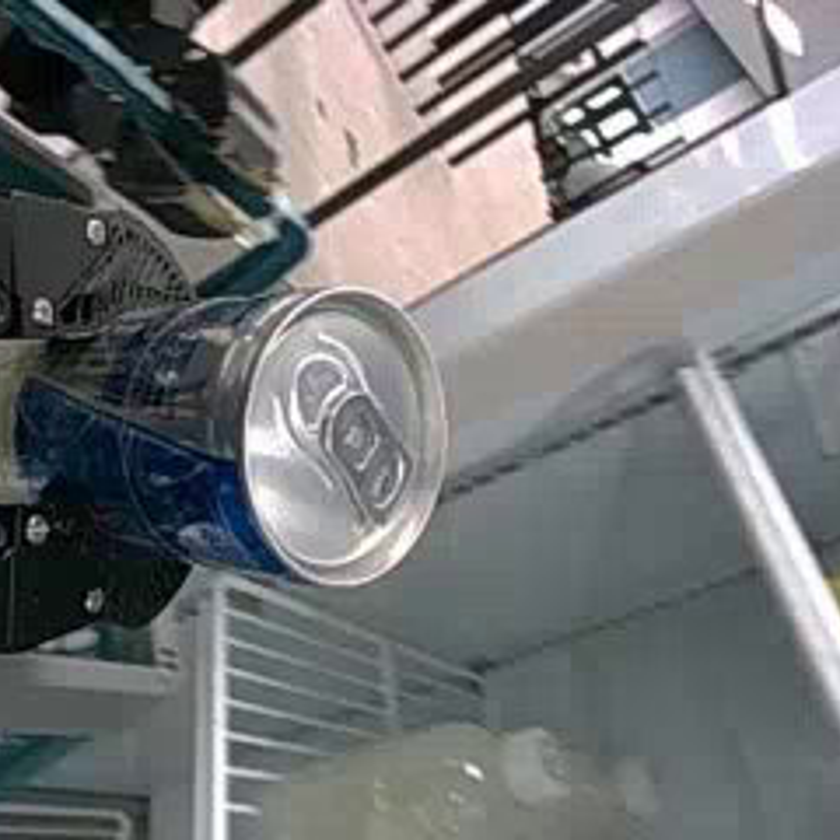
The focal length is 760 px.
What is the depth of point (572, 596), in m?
0.569
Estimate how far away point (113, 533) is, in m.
0.139
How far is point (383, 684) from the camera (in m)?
0.538
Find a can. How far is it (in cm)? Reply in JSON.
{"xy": [232, 425], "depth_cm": 11.7}
